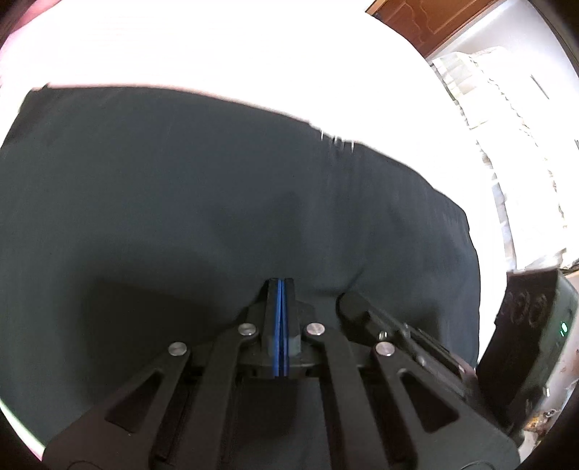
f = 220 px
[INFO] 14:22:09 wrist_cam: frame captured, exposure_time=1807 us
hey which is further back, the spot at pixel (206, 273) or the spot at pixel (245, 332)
The spot at pixel (206, 273)
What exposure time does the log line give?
The log line gives an exposure time of 1807 us.
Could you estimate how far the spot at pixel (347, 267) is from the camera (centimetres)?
16.2 cm
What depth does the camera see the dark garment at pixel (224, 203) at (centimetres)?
14.2 cm
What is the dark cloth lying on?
A white surface
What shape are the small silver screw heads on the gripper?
The small silver screw heads are round.
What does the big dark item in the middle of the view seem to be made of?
Fabric
